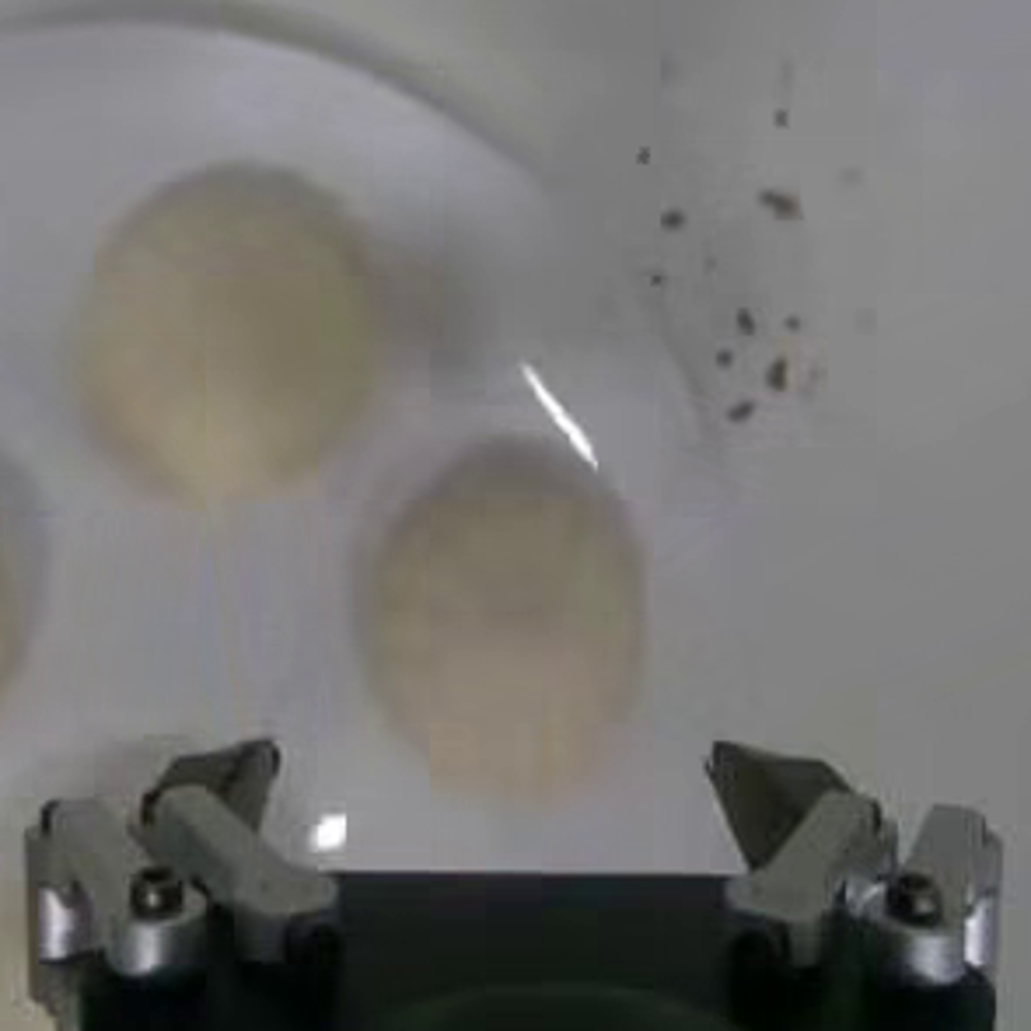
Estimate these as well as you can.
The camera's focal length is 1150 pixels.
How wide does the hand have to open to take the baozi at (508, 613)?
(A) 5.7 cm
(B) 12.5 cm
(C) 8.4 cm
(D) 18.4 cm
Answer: C
